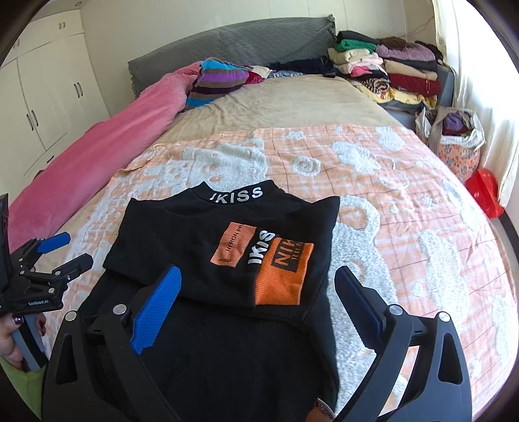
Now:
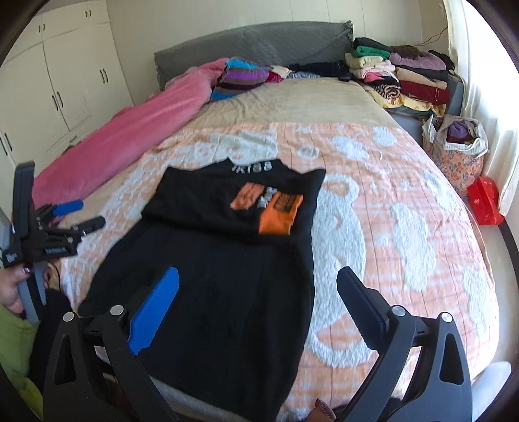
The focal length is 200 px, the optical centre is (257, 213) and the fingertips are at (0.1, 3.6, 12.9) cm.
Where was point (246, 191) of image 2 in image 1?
[231, 236]
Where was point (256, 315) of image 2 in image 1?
[264, 414]
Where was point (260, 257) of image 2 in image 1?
[262, 339]
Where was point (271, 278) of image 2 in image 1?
[279, 370]
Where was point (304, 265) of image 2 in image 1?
[325, 351]
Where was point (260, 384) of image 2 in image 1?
out of view
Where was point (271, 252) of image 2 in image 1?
[277, 332]
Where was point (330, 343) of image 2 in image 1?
out of view
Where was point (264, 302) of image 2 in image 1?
[273, 400]
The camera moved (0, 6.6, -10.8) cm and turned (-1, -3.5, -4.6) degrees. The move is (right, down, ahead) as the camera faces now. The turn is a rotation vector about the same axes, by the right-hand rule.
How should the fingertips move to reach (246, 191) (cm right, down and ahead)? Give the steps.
Match in image 1: (231, 236)
Lens distortion: small
Without the rotation = (231, 236) rotated by (1, 3.5, 4.6) degrees = (242, 231)
Shift in y = 231 - 191 = 40 px
Pixels from centre = 231 - 213 = 18 px
Depth = (focal length * move down - pixels from centre * move ahead) / shift = (200 * 6.6 - 18 * (-10.8)) / 40 = (1320 - (-194.4)) / 40 = 1514.4 / 40 = 37.9 cm
Right of the camera = (x - centre x) * depth / focal length = (246 - 257) * 37.9 / 200 = -2.1 cm
Down from the camera = (y - centre y) * depth / focal length = (191 - 213) * 37.9 / 200 = -4.2 cm
From the fingertips = (right, down, depth) - fingertips = (-2.1, -4.2, 37.9) - (0.1, 3.6, 12.9) = (-2.2, -7.8, 25.0) cm
Is that point where the fingertips would close? no
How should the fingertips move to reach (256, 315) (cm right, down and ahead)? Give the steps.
Match in image 1: (264, 414)
Lens distortion: too large to triangulate
Estimated depth ≈ 22.9 cm
Right of the camera ≈ -0.2 cm
Down from the camera ≈ 12.8 cm
From the fingertips = (right, down, depth) - fingertips = (-0.2, 12.8, 22.9) - (0.1, 3.6, 12.9) = (-0.3, 9.2, 10.0) cm
Is that point where the fingertips would close? no
